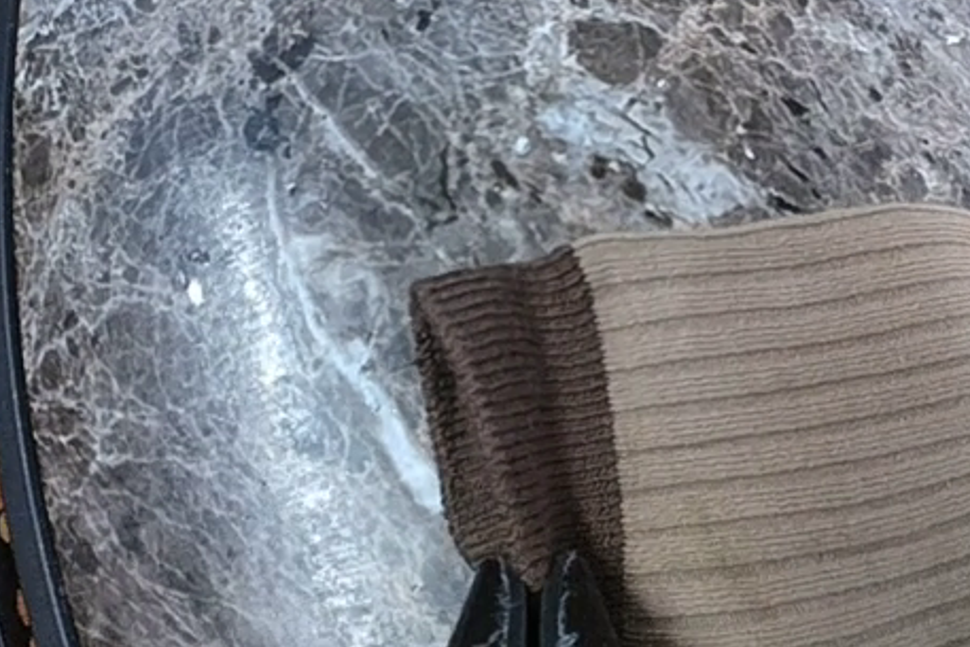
- What tool-frame translation puts the tip on the sock at 850,450?
A) 49mm left, then 12mm up, then 14mm forward
B) 49mm right, then 12mm up, then 14mm forward
- B)
